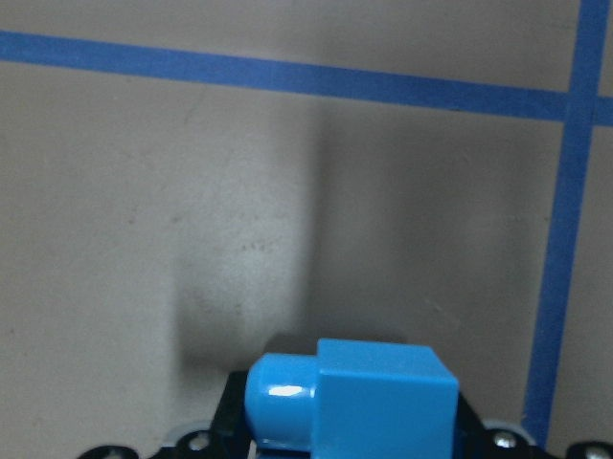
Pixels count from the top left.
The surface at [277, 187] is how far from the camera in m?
0.151
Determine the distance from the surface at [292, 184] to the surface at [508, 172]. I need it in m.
0.073
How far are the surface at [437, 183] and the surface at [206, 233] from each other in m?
0.080
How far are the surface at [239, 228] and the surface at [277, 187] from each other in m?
0.019
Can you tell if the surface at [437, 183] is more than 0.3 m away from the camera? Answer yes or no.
no
